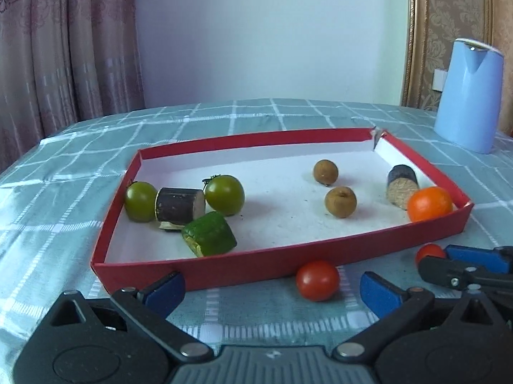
Operator: If the blue kettle seen at column 470, row 102 were put where the red cherry tomato seen at column 317, row 278 is and the red cherry tomato seen at column 317, row 278 where the blue kettle seen at column 470, row 102 is, would the red cherry tomato seen at column 317, row 278 be moving away from the camera?
a: no
b: yes
Robot: b
Operator: Counting the red cherry tomato seen at column 317, row 278 and the orange seen at column 430, row 202, how many lie further right in the image than the orange seen at column 430, row 202: one or none?
a: one
b: none
Robot: b
Operator: Suppose both were swapped for identical balls at the same spots. Which ball would appear tinier, the blue kettle seen at column 470, row 102 or the orange seen at column 430, row 202?
a: the orange
b: the blue kettle
Robot: b
Operator: If you traced a finger across the picture starting from its left side, would it hit the blue kettle seen at column 470, row 102 after the red cherry tomato seen at column 317, row 278?
a: no
b: yes
Robot: b
Operator: If detections are sorted by top-left-origin y in ascending order, which comes first, the red cherry tomato seen at column 317, row 278 or the orange seen at column 430, row 202?
a: the red cherry tomato
b: the orange
Robot: b
